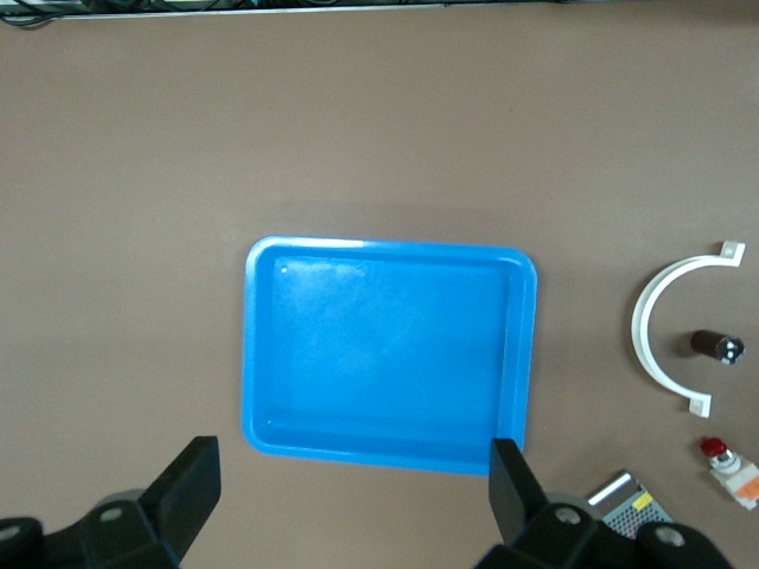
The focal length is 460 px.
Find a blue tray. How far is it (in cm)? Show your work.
Location: (386, 350)
Endpoints: (243, 344), (529, 363)
Apparent size = sqrt((529 - 243)^2 + (363 - 344)^2) = 287 px
Real size: about 33.4 cm
Distance from the camera = focal length * real size / apparent size = 460 * 33.4 / 287 = 53.5 cm
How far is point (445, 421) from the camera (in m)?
0.56
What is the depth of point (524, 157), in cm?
52.8
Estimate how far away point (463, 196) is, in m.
0.54
